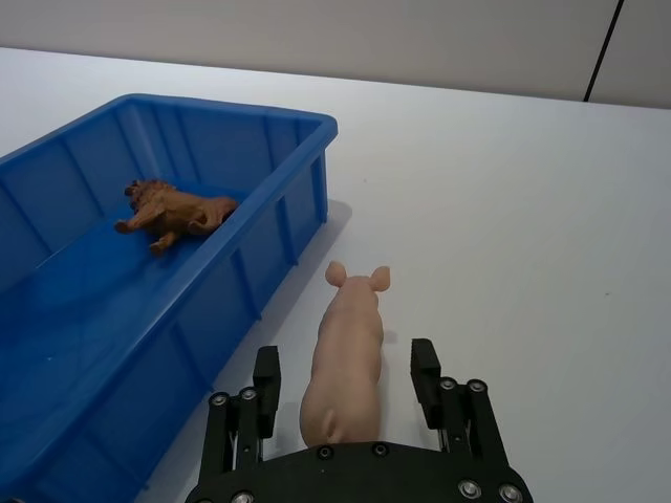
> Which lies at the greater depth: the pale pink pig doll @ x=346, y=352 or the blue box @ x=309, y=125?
The blue box.
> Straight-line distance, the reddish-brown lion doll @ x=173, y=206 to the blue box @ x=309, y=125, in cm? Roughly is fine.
11cm.
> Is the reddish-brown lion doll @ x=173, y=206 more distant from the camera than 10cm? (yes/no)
Yes.
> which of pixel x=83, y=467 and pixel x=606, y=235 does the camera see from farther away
Pixel x=606, y=235.
